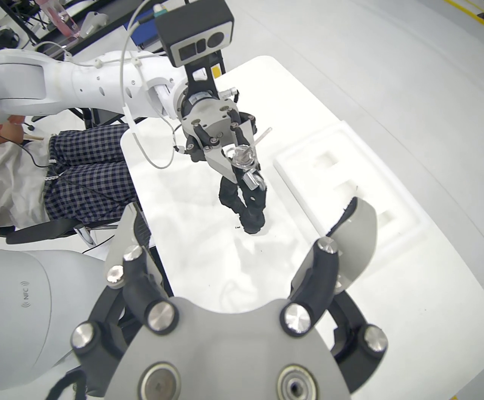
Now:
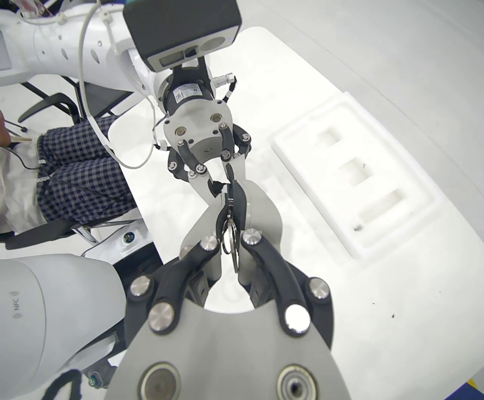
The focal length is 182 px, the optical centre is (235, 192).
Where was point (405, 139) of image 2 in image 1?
[399, 166]
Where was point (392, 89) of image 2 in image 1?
[388, 118]
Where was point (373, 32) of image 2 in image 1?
[372, 65]
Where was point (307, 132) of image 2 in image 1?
[307, 154]
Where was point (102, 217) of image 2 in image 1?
[104, 220]
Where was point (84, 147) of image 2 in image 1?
[95, 150]
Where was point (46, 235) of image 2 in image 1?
[48, 232]
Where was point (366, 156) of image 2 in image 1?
[360, 179]
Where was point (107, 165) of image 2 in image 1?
[115, 170]
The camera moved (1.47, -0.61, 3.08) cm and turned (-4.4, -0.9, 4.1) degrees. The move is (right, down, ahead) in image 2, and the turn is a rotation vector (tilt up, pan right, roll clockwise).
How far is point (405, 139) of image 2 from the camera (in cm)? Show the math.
In image 1: (399, 166)
Lens distortion: too large to triangulate
Estimated depth: about 94.8 cm
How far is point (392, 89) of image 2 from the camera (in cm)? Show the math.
In image 1: (388, 118)
Lens distortion: too large to triangulate
Estimated depth: about 103.3 cm
